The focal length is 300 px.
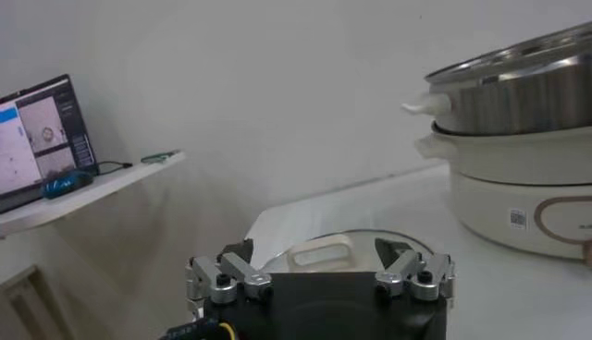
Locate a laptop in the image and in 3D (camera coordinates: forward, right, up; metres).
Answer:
[42, 129], at (0.764, -0.653, 0.109)

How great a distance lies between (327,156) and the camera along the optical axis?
748 mm

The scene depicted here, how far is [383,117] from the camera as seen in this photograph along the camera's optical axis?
70.3 cm

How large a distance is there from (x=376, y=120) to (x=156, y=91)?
0.558m

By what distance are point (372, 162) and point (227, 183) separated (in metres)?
0.381

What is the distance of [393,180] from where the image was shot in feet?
2.299

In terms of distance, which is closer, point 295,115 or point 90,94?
point 295,115

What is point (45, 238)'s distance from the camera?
971mm

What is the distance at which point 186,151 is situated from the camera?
807mm

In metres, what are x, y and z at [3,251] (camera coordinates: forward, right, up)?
(1.016, -0.996, -0.266)

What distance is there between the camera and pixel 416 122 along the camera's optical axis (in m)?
0.694

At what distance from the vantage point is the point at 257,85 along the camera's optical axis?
0.731 m

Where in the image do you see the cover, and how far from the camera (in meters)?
(319, 253), 0.420 meters

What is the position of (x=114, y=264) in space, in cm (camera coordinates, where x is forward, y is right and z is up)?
(94.9, -58.2, -28.9)

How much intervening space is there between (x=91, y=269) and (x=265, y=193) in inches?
25.86

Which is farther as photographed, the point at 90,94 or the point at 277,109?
the point at 90,94

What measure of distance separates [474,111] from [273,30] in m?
0.509

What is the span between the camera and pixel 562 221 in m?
0.298

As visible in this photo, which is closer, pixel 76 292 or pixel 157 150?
pixel 157 150
